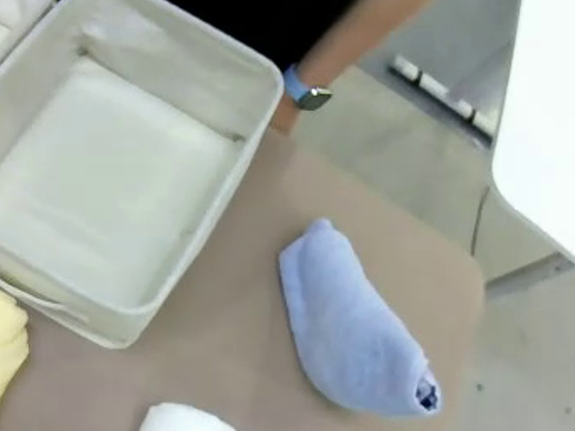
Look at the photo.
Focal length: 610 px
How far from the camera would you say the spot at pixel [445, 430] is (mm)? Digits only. 655
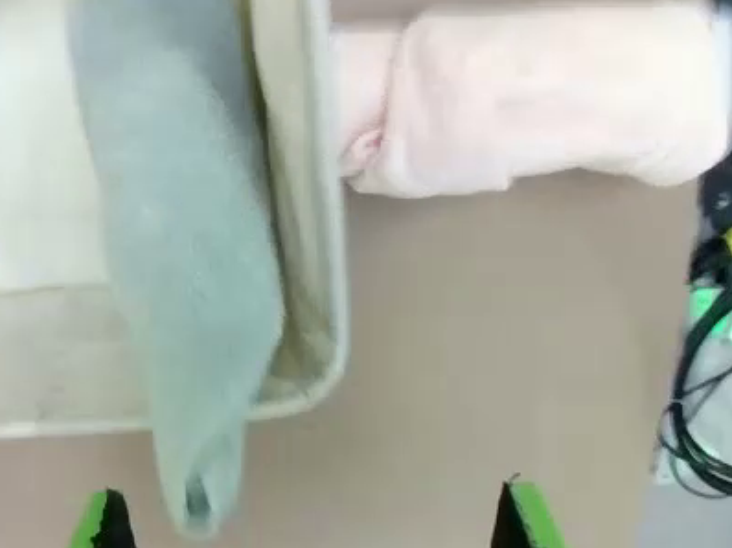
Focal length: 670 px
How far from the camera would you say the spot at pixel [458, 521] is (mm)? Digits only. 479
